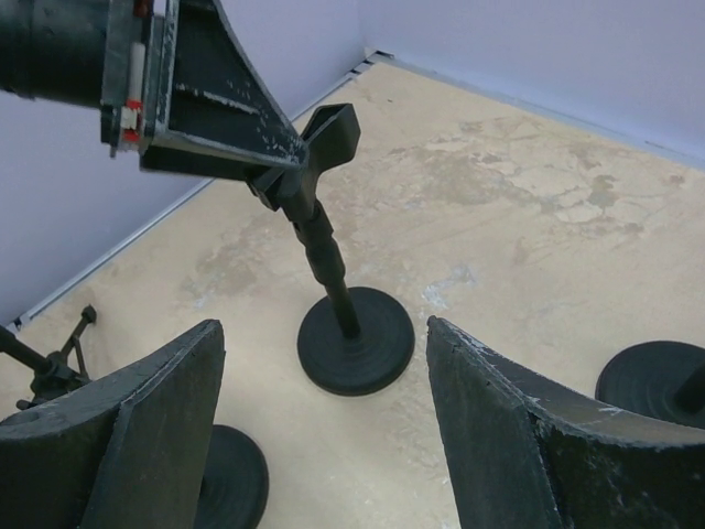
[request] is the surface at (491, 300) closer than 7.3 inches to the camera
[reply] No.
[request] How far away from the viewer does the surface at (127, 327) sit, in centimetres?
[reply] Roughly 51.8 centimetres.
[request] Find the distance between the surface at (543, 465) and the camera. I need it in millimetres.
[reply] Roughly 74 millimetres.
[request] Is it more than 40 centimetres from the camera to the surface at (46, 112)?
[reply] Yes.
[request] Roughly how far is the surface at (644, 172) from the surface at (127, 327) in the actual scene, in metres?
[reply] Roughly 0.581 metres.
